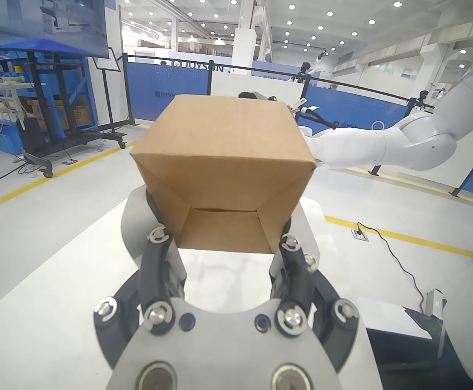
In this image, is the carton narrower than 2 in?
=> no
The carton is how far from the camera?
=> 3.1 in
